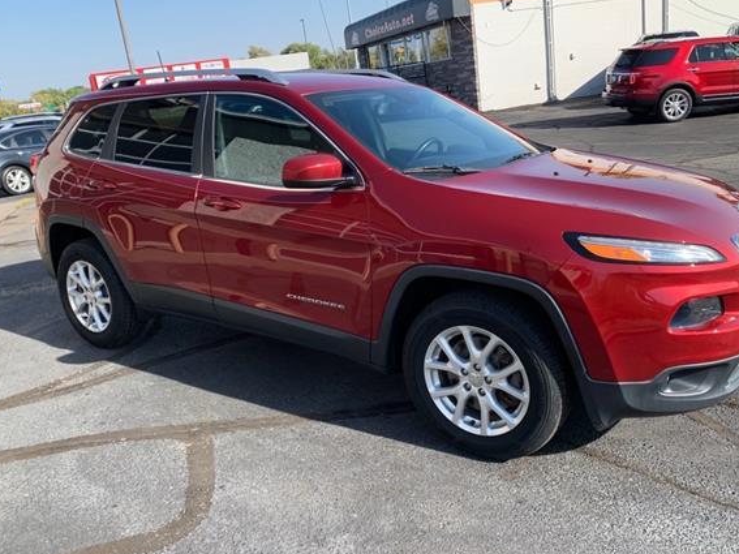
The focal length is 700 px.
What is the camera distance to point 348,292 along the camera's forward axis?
3.41 meters

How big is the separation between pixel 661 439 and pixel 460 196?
1.47m

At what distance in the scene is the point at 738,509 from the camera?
2.70 m

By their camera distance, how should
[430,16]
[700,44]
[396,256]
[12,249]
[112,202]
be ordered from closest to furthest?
[396,256] → [112,202] → [12,249] → [700,44] → [430,16]

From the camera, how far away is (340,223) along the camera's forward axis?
3.35 metres

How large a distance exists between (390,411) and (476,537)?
3.71 feet

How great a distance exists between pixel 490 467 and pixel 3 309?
5255 mm

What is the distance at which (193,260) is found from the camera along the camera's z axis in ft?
13.5

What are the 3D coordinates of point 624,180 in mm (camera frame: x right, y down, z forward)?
(1184, -447, 3234)

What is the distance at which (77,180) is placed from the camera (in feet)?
15.8

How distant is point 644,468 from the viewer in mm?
3029

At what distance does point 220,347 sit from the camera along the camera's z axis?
4.95 metres

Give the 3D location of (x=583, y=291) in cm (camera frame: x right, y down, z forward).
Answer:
(82, 6, 269)

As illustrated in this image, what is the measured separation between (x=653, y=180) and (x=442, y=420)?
1.51 metres

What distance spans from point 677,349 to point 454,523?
110cm

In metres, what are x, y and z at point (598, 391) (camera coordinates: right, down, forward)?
(0.91, 0.46, 2.79)

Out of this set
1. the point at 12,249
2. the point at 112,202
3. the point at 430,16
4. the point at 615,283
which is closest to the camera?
the point at 615,283

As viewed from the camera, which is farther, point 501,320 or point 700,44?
point 700,44

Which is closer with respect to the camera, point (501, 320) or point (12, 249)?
point (501, 320)

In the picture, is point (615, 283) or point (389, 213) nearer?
point (615, 283)

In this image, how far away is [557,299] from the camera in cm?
275

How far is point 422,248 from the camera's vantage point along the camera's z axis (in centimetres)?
306

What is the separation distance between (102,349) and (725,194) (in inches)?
163
